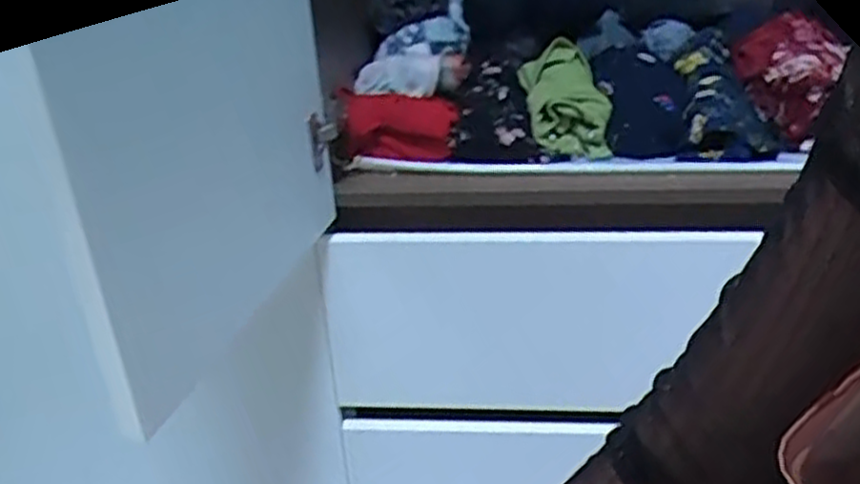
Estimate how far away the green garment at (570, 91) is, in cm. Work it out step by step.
Edge pixels: (557, 37), (588, 160)
Physical size ≈ 15.3 cm
Apparent size = sqrt((588 - 557)^2 + (160 - 37)^2) = 127 px
Focal length ≈ 760 px
Depth = focal length * physical size / apparent size = 760 * 15.3 / 127 = 91.6 cm
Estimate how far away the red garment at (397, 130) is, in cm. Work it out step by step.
Edge pixels: (341, 113), (458, 120)
Physical size ≈ 13.5 cm
Apparent size = sqrt((458 - 341)^2 + (120 - 113)^2) = 117 px
Depth = focal length * physical size / apparent size = 760 * 13.5 / 117 = 87.7 cm
